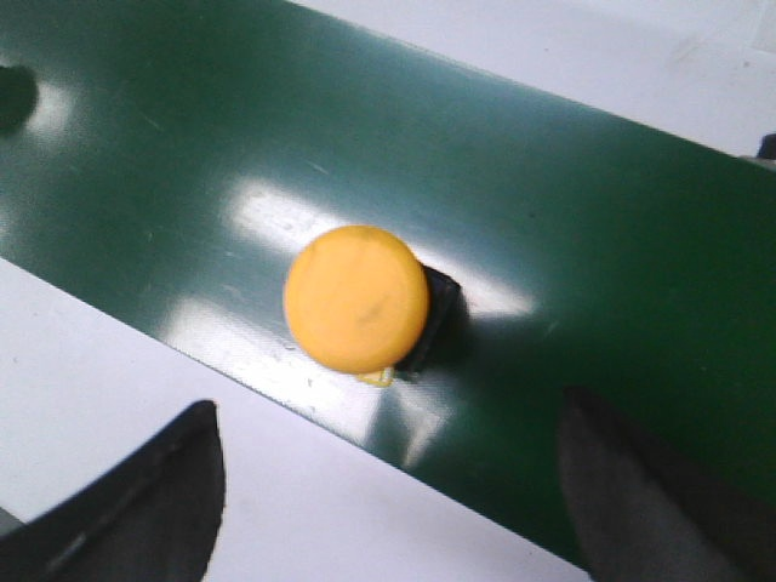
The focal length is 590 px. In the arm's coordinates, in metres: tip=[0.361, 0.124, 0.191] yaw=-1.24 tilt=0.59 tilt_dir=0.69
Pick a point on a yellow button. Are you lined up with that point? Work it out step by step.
Yellow button: pixel (357, 300)
Going straight down, the gripper lands at: (457, 415)
Error right in the image ≈ -0.016 m
Error up in the image ≈ 0.032 m
Image right, in the arm's axes = (cos(yaw), sin(yaw)) = (cos(-1.24), sin(-1.24)) = (0.325, -0.946)
Image up, in the arm's axes = (-sin(yaw), cos(yaw)) = (0.946, 0.325)
Move = error right * image right + error up * image up = -0.016 * (0.325, -0.946) + 0.032 * (0.946, 0.325) = (0.025, 0.026) m
New position = tip + move = (0.361, 0.124) + (0.025, 0.026) = (0.386, 0.150) m
Length of the move = sqrt(0.025^2 + 0.026^2) = 0.036 m
Lined up (within 0.02 m)? 0.036 >= 0.02, so no
